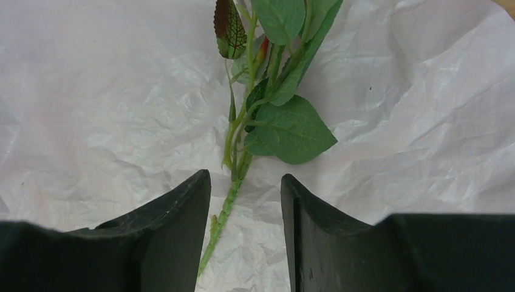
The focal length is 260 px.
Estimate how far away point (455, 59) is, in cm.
13.2
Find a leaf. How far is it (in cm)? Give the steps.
Location: (292, 131)
Opposite edges: (271, 104), (310, 159)
Apparent size = sqrt((310 - 271)**2 + (159 - 104)**2) = 67 px
Actual size ~ 3.2 cm
Distance from the camera = focal length * actual size / apparent size = 260 * 3.2 / 67 = 12.4 cm
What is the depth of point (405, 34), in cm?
13.3
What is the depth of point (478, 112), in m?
0.136
